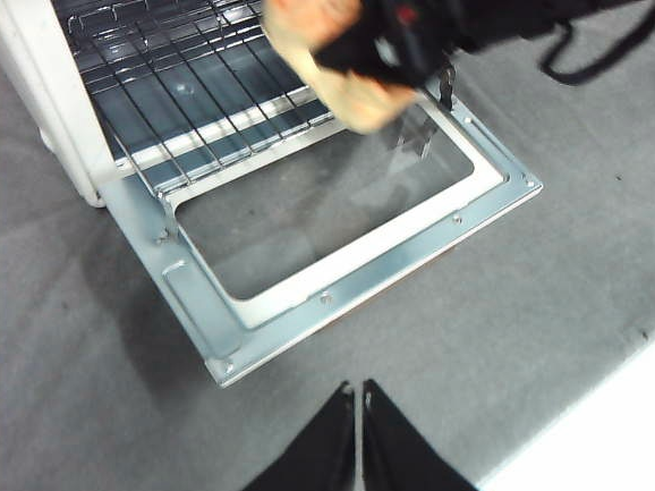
- Scanning this photo from bottom to top, which do you reach first, the oven at pixel (269, 218) or the bread at pixel (299, 27)?
- the oven
- Considering only the bread at pixel (299, 27) and the oven at pixel (269, 218), is the oven at pixel (269, 218) in the background or the foreground?
- the background
- Cutting away the image from the bottom up, is the oven at pixel (269, 218) gone before the bread at pixel (299, 27)?
- yes
